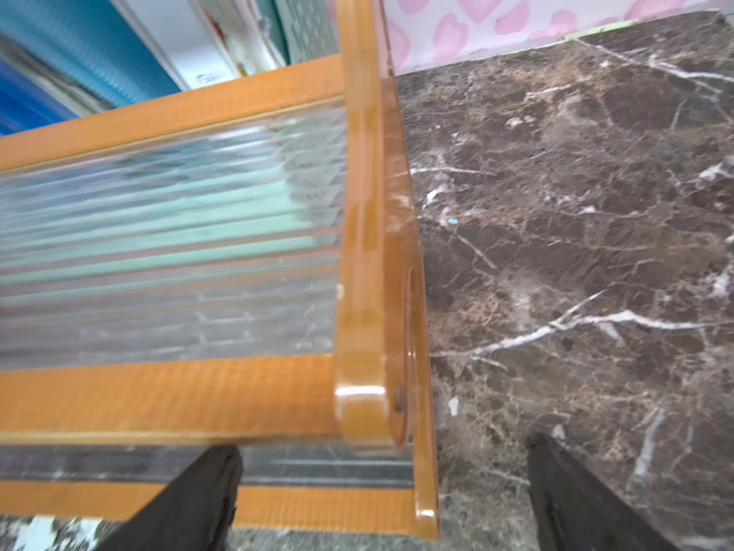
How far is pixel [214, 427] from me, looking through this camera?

That's 3.5 inches.

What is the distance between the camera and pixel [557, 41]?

It's roughly 13.0 inches from the lens.

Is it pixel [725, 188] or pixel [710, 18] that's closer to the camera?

Pixel [725, 188] is nearer.

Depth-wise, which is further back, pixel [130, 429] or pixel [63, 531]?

Pixel [63, 531] is further.

